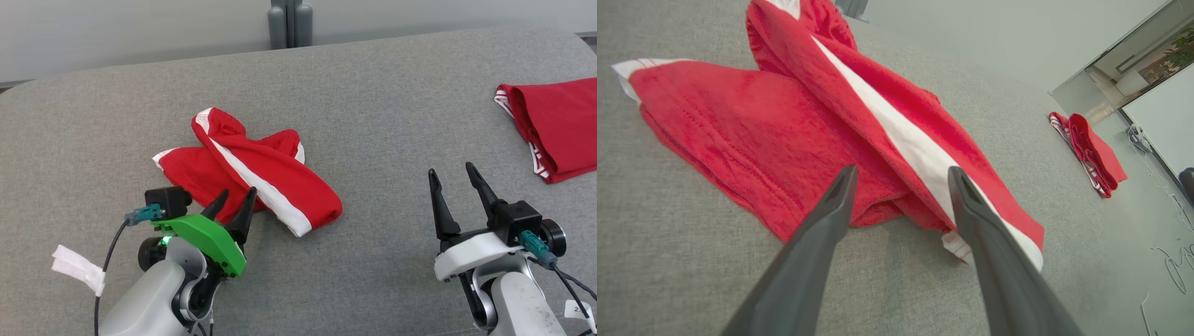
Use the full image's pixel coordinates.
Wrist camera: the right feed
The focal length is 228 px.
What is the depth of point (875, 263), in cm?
14.6
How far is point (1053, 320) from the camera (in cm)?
4.9
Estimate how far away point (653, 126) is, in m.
0.122
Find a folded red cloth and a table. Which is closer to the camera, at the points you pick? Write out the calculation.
Folded red cloth: at (1091, 149), depth ≈ 39.7 cm
Table: at (667, 233), depth ≈ 10.5 cm
Compare the depths: 10.5 < 39.7
Answer: table
